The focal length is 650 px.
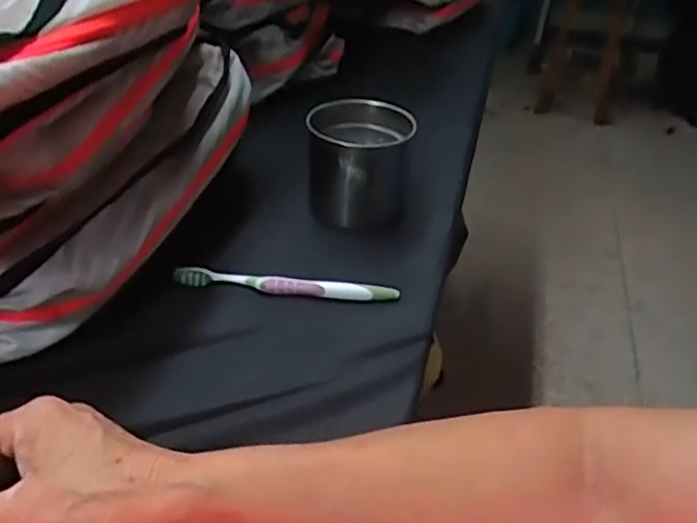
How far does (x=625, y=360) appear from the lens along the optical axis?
5.280 ft

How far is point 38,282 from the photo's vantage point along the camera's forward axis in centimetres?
42.0

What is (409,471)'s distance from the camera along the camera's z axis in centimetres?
32.5

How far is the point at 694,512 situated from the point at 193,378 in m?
0.323

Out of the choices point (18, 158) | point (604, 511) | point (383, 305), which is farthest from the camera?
point (383, 305)

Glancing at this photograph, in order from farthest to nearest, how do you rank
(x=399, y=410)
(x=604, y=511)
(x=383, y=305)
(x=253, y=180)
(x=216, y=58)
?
(x=253, y=180), (x=216, y=58), (x=383, y=305), (x=399, y=410), (x=604, y=511)

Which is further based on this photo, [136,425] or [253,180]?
[253,180]

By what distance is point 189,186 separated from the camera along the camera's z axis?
532 millimetres

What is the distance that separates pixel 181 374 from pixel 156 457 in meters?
0.150

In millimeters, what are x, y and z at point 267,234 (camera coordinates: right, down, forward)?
(-81, -27, 649)

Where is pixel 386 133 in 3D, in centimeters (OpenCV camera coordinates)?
(3.8, -12.9, 65.2)

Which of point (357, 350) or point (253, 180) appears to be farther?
point (253, 180)

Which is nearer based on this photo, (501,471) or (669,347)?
(501,471)

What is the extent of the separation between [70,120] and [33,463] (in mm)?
228

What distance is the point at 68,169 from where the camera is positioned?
44.5 cm

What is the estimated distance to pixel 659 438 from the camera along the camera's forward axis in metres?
0.312

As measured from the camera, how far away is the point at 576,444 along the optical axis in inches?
12.59

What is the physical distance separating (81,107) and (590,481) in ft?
1.271

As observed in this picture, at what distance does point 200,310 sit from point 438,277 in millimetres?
211

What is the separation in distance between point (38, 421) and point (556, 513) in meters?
0.260

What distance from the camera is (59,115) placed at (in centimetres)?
42.5

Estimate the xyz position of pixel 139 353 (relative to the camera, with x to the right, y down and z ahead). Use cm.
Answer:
(-15.4, 6.8, 47.8)

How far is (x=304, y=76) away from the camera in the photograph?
96.3 centimetres
